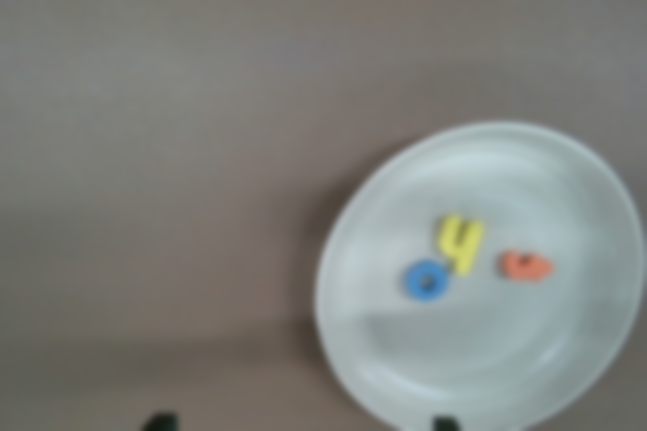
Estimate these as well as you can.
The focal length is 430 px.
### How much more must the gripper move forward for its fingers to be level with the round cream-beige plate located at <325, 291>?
approximately 9.3 cm

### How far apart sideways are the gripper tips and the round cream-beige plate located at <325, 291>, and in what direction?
0.5 cm to the right

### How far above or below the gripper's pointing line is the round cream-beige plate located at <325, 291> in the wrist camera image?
3.6 cm up

